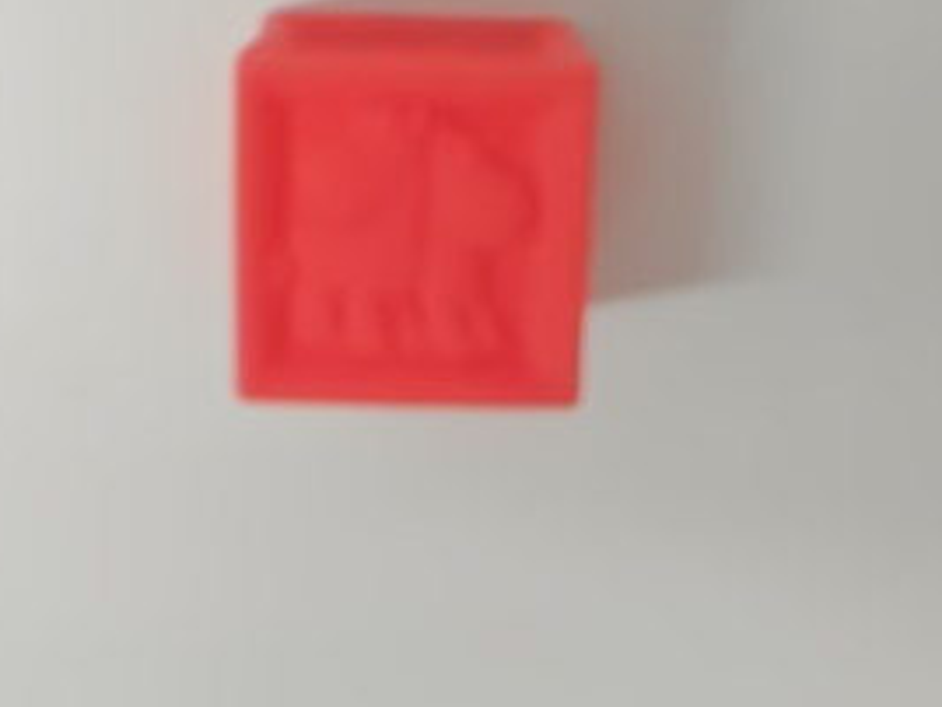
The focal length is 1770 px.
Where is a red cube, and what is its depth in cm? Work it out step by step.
Location: (414, 148)
Opposite edges: (240, 205), (590, 213)
Span in pixels = √((590 - 240)² + (213 - 205)²) = 350 px
Physical span ≈ 5.3 cm
Distance = focal length × physical span / span in pixels = 1770 × 5.3 / 350 = 26.8 cm
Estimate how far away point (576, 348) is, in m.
0.272
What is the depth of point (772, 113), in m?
0.313
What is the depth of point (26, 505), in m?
0.334
